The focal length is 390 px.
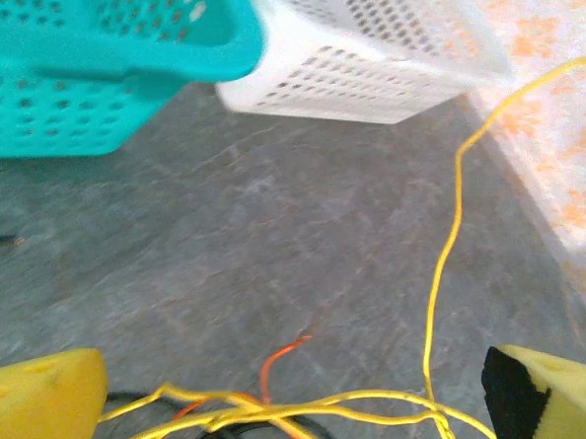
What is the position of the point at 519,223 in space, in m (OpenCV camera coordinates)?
(0.258, 0.004, 0.443)

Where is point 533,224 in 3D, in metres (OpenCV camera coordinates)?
(0.285, 0.006, 0.461)

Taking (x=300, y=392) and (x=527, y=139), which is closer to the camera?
(x=300, y=392)

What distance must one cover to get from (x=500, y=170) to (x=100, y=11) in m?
0.454

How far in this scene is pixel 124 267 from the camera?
19.0 centimetres

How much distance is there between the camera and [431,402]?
25.2 cm

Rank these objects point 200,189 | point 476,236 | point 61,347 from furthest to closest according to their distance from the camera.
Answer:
point 476,236 → point 200,189 → point 61,347

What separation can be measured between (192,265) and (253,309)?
4.1 cm

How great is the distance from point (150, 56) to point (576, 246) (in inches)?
21.71

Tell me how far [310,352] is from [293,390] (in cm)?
2.4

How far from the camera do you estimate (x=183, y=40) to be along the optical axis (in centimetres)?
17.7

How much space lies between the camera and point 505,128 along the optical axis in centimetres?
52.5

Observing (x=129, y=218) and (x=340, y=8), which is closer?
(x=129, y=218)

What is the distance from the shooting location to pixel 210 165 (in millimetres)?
247

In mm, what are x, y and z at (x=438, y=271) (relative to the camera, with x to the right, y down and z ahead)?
(121, 43, 323)

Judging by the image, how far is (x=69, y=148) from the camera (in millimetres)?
186

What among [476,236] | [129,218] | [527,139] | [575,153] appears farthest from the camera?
[527,139]

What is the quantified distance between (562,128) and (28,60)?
21.87 inches

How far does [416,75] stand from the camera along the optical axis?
0.850ft

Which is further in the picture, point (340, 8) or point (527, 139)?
point (527, 139)

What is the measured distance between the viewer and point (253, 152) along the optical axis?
0.891ft

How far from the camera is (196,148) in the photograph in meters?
0.247

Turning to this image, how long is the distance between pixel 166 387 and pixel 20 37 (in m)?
0.146
